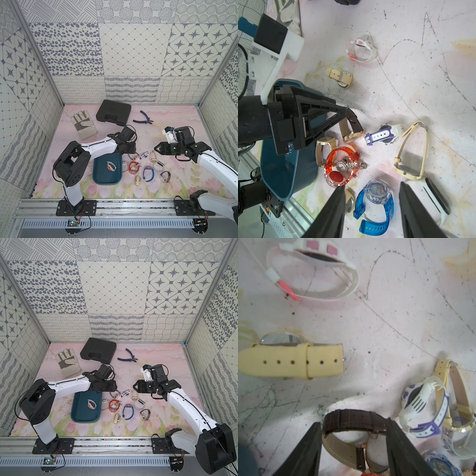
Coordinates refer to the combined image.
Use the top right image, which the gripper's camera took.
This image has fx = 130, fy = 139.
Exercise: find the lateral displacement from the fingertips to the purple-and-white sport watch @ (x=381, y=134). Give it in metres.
right: 0.015 metres
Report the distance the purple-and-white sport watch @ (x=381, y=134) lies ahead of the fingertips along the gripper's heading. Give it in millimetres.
108 millimetres
